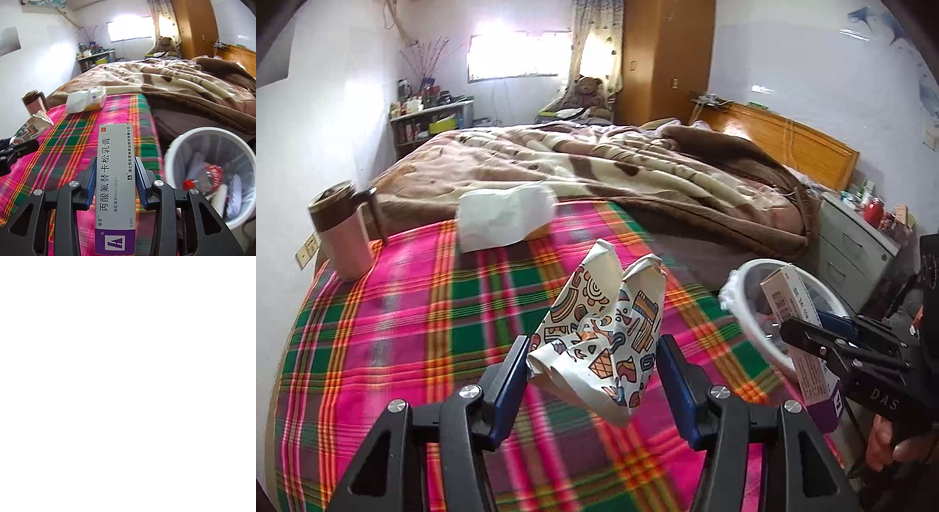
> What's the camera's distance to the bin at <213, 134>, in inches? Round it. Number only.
10
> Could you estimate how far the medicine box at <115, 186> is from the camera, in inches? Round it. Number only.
4
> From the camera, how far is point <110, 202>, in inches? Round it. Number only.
3
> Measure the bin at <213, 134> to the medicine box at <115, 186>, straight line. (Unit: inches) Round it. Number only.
11
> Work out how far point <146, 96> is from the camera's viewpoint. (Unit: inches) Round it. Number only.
20
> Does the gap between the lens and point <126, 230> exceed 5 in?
No.
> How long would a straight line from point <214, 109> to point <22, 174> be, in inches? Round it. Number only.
28
